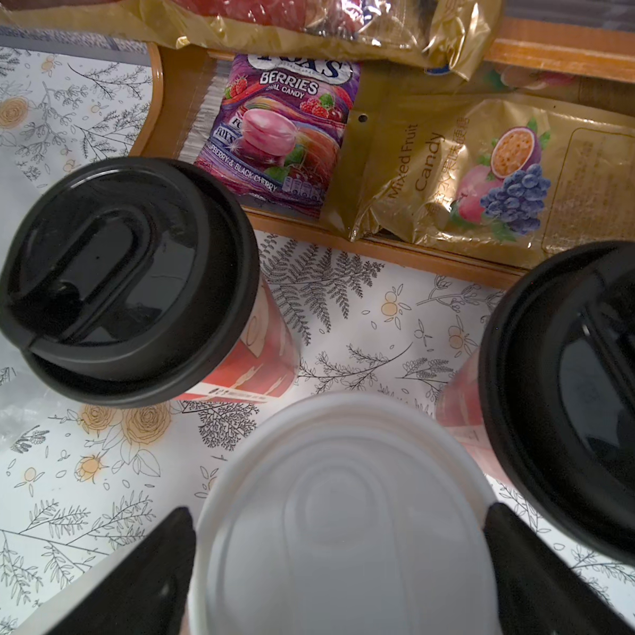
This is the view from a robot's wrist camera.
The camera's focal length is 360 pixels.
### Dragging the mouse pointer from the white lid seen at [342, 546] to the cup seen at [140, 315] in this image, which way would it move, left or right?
Left

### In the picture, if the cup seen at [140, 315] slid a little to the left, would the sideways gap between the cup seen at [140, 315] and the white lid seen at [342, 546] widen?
Yes

